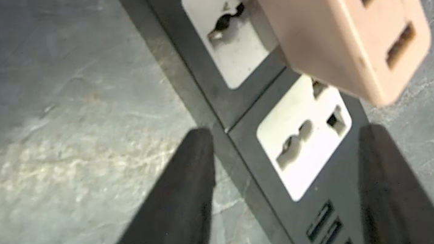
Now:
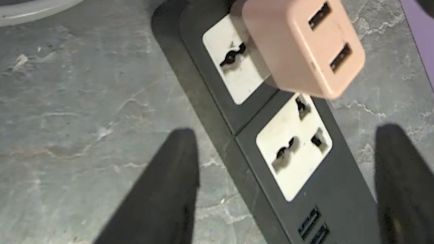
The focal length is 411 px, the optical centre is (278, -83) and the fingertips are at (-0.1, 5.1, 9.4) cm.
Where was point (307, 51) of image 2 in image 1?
[354, 40]
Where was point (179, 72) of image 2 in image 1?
[147, 35]
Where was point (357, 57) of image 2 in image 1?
[421, 41]
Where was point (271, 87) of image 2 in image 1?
[279, 64]
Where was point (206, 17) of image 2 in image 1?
out of view
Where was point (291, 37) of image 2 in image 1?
[330, 17]
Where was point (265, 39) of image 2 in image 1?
[276, 1]
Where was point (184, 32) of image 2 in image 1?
out of view
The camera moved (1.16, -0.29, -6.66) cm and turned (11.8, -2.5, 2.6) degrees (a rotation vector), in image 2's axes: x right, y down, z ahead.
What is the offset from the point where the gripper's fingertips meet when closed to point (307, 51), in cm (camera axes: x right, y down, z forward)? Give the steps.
Match in image 1: (354, 40)
Lens distortion: small
Corrected for the turn = (354, 40) rotated by (-11.8, 2.5, -2.6) degrees = (389, 137)
Shift in y = 137 − 51 = 86 px
Pixels from centre = 137 − (-83) = 220 px
Depth = (focal length × move down − pixels from centre × move ahead) ÷ shift = (411 × (-0.29) − 220 × (-6.66)) ÷ 86 = (-119.19 − (-1465.2)) ÷ 86 = 1346.01 ÷ 86 = 15.7 cm
Right of the camera ≈ 1.1 cm
Down from the camera ≈ 4.8 cm
Offset = (right, down, depth) − fingertips = (1.1, 4.8, 15.7) − (-0.1, 5.1, 9.4) = (1.2, -0.3, 6.3) cm
Between the fingers? no
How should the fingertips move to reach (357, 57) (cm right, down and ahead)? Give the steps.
Match in image 1: (421, 41)
Lens distortion: small
Corrected for the turn = (421, 41) rotated by (-11.8, 2.5, -2.6) degrees = (464, 136)
Shift in x = 464 − 357 = 107 px
Pixels from centre = 464 − 278 = 186 px
Depth = (focal length × move right − pixels from centre × move ahead) ÷ shift = (411 × 1.16 − 186 × (-6.66)) ÷ 107 = (476.76 − (-1238.76)) ÷ 107 = 1715.52 ÷ 107 = 16.0 cm
Right of the camera ≈ 3.1 cm
Down from the camera ≈ 5.1 cm
Offset = (right, down, depth) − fingertips = (3.1, 5.1, 16.0) − (-0.1, 5.1, 9.4) = (3.2, 0.0, 6.6) cm
Between the fingers? no
